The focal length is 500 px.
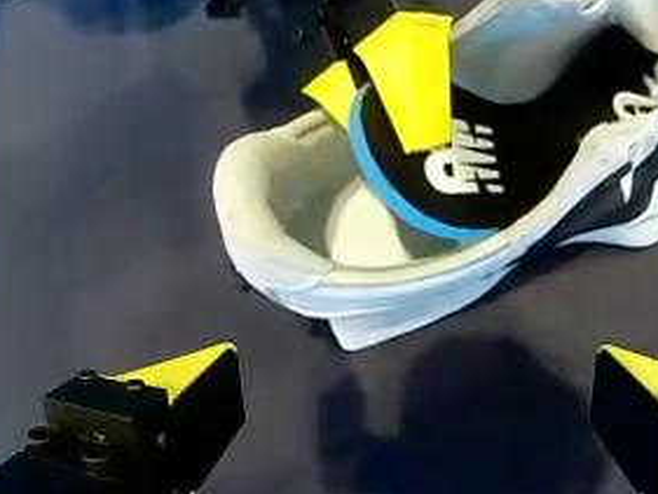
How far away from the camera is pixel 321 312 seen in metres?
0.17

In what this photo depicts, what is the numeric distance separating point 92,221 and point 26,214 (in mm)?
71

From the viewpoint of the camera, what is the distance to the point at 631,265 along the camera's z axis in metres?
0.21

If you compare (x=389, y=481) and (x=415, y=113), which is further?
(x=389, y=481)

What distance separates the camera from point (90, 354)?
27.5cm

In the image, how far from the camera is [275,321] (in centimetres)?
25.1

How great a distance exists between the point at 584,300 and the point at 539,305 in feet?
0.07

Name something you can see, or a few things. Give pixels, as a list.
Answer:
- shoe (319, 244)

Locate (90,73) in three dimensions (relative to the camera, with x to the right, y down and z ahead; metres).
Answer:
(-0.183, -0.119, 0.320)

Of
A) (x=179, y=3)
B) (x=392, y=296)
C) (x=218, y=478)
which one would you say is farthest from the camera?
(x=179, y=3)

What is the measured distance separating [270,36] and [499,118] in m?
0.18

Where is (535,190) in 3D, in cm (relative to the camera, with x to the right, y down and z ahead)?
(6.6, -1.7, 14.7)

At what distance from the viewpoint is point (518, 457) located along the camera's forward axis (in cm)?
20.9

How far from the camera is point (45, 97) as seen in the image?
12.96 inches

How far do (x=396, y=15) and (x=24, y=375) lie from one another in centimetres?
32.4

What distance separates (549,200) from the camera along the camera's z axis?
13.2 centimetres

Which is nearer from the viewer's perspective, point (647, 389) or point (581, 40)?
point (647, 389)

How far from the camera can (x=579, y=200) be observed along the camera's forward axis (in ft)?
0.46
